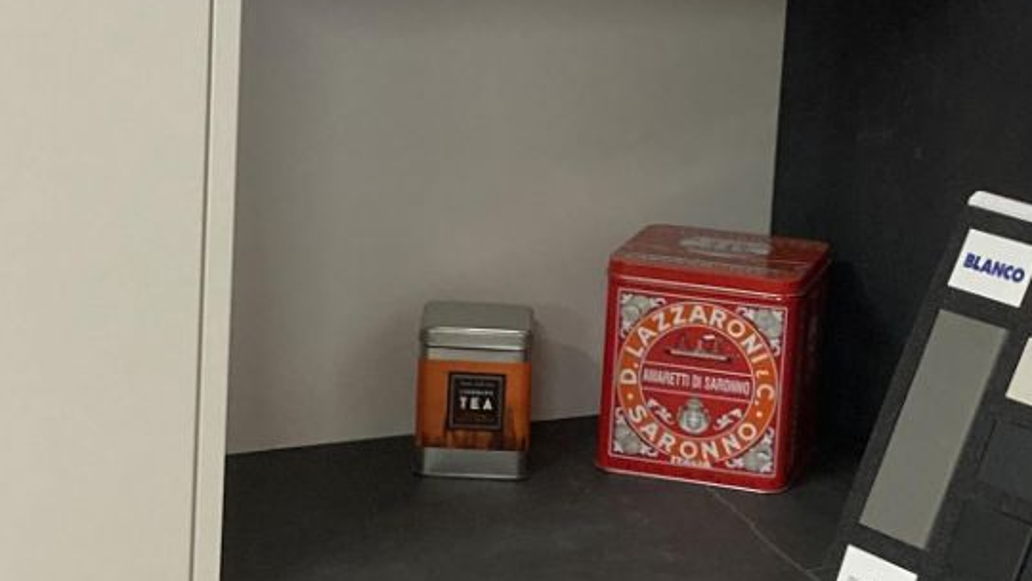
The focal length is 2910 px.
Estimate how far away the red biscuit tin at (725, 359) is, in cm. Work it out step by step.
Edge pixels: (722, 231), (692, 485)
Real size ≈ 20.5 cm
Size in the image = √((722 - 692)² + (485 - 231)²) = 256 px
Distance from the camera = focal length · real size / size in the image = 2910 · 20.5 / 256 = 233.0 cm
